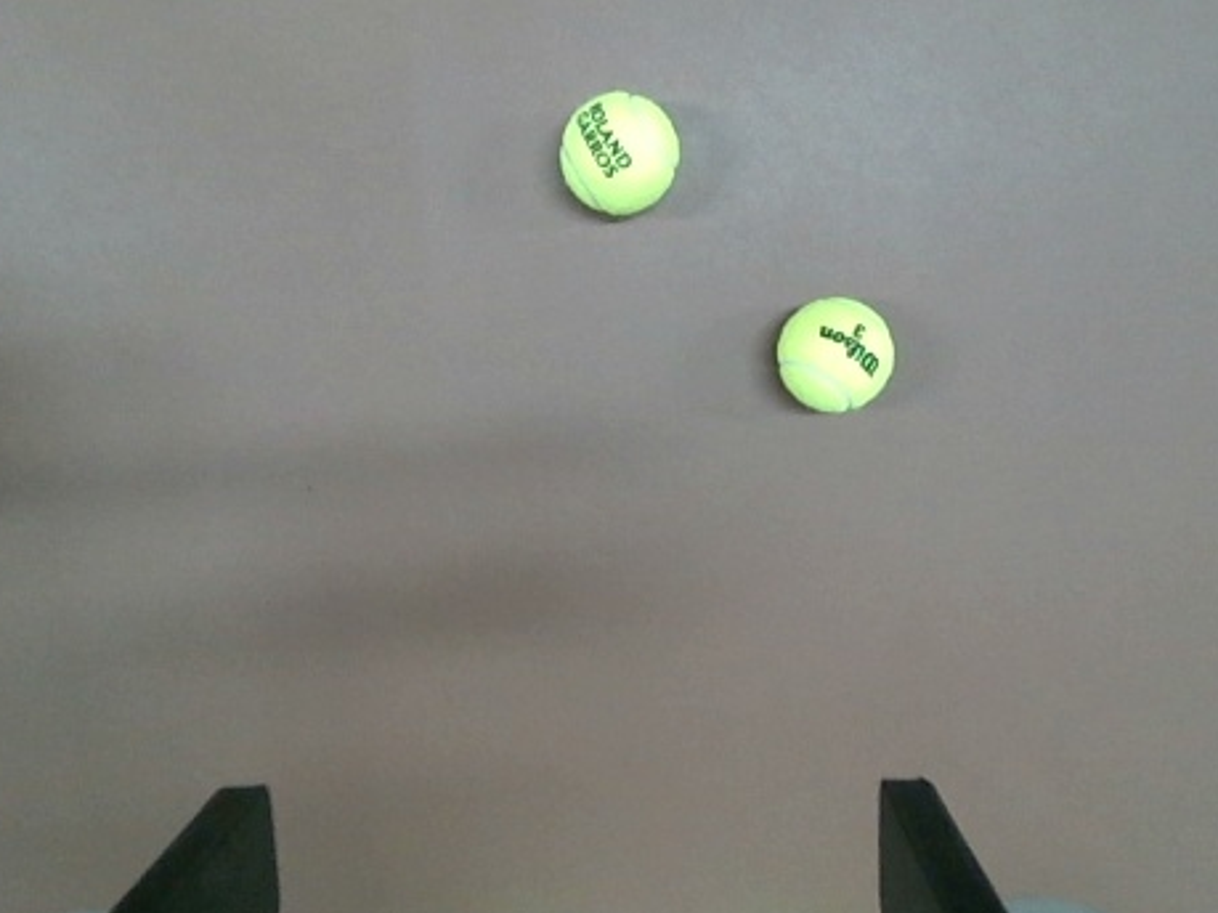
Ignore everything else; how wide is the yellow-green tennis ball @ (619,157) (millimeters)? 66 mm
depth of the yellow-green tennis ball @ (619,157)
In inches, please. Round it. 22 in
